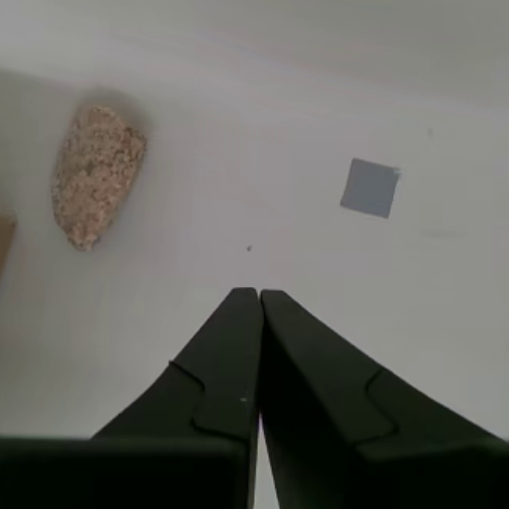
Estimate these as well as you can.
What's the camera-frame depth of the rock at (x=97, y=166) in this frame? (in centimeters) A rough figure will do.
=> 30cm
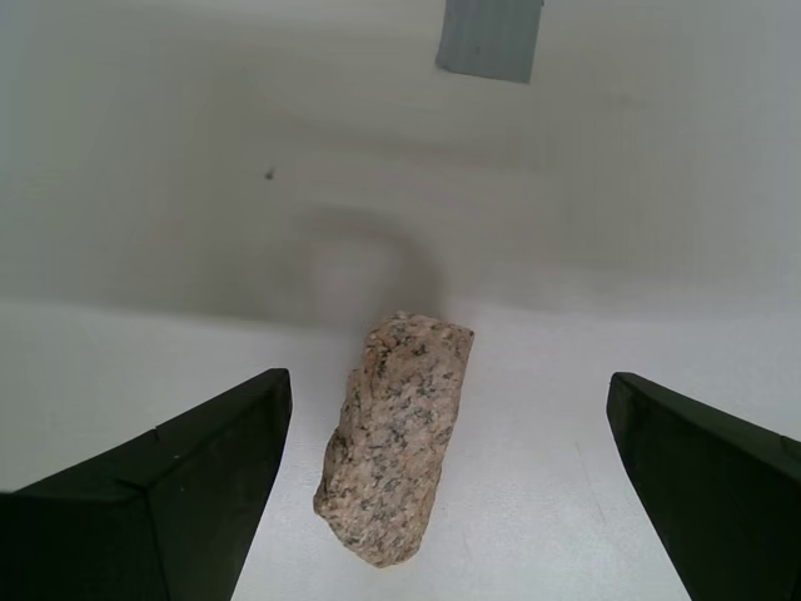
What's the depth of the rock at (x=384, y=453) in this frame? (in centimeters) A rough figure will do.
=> 10cm
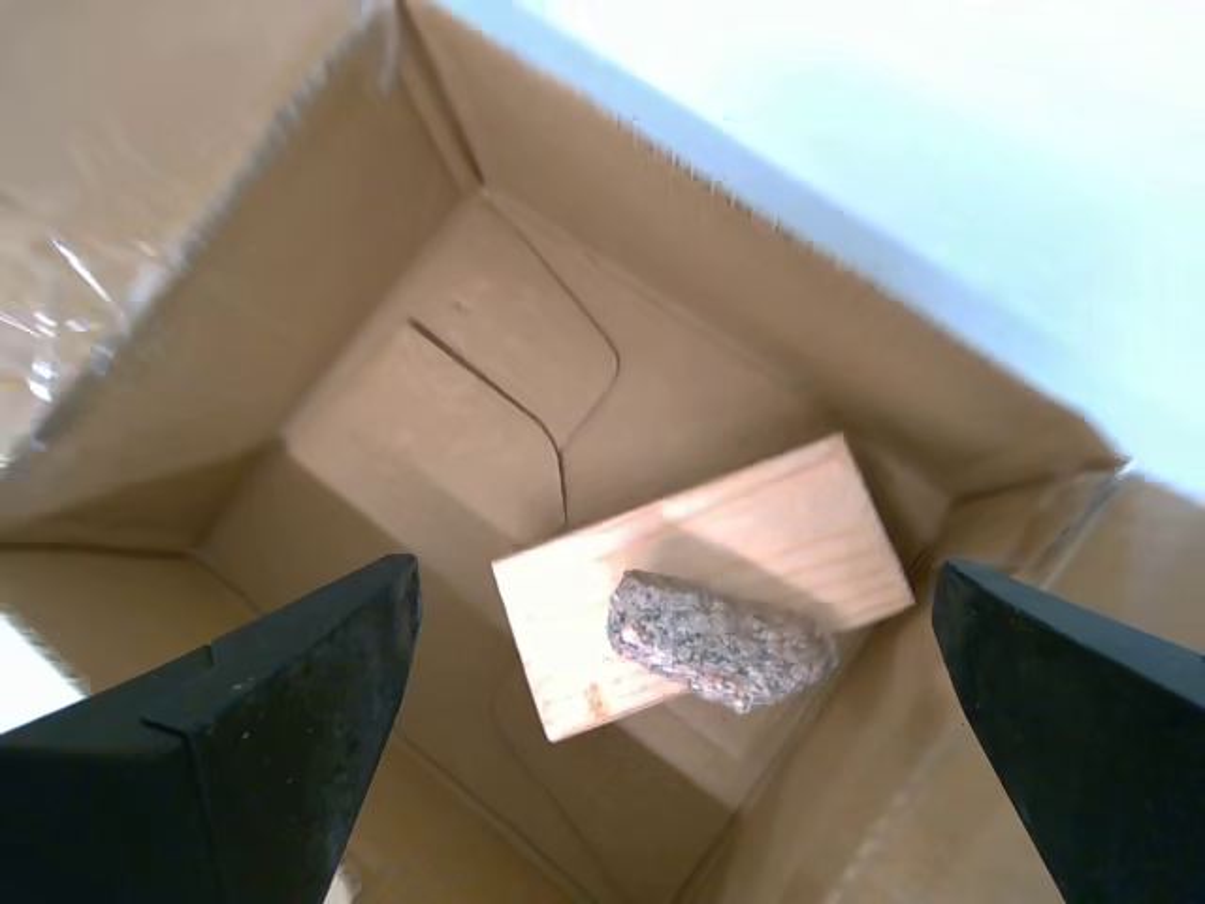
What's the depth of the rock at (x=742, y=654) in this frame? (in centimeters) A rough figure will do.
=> 20cm
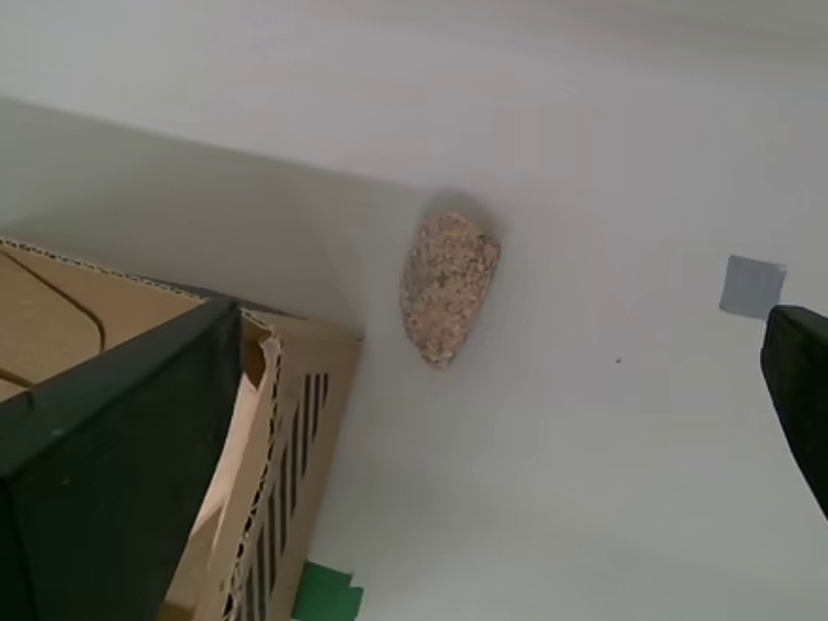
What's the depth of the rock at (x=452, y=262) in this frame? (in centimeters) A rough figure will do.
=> 34cm
